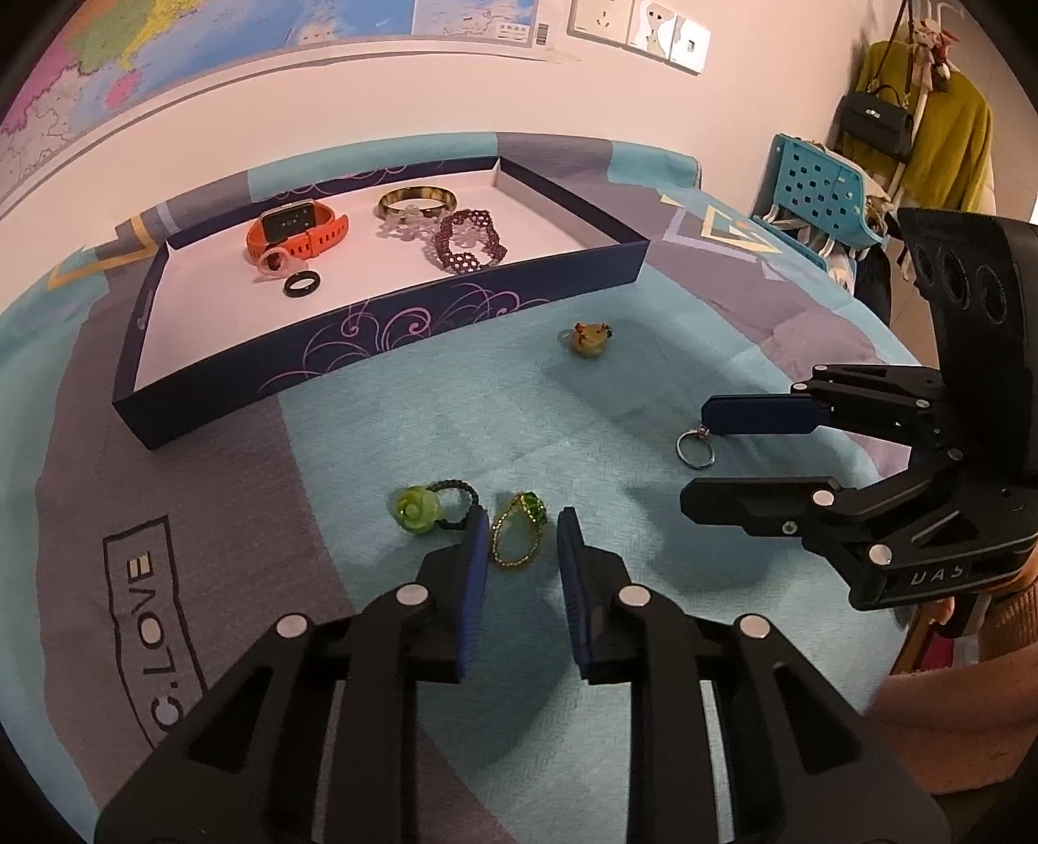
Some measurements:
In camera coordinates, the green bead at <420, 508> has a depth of 12.3 cm.
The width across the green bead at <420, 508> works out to 1.5 cm.
